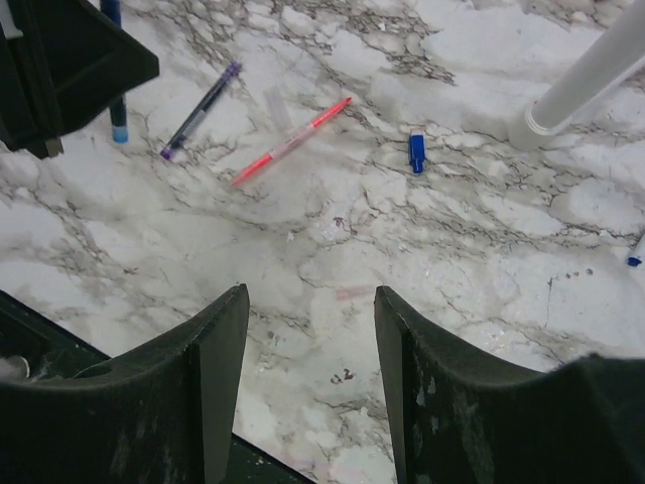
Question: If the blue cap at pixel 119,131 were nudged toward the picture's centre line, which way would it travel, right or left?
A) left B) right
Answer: B)

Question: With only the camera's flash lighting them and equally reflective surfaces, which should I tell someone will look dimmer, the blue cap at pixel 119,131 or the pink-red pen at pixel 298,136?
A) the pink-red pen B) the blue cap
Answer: A)

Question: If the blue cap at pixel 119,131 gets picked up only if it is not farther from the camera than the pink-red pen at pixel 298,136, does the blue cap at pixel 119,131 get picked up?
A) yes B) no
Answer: A)

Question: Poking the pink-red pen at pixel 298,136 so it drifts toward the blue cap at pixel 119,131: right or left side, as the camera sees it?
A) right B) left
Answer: A)

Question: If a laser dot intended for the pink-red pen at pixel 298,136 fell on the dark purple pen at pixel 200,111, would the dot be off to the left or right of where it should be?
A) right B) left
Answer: B)

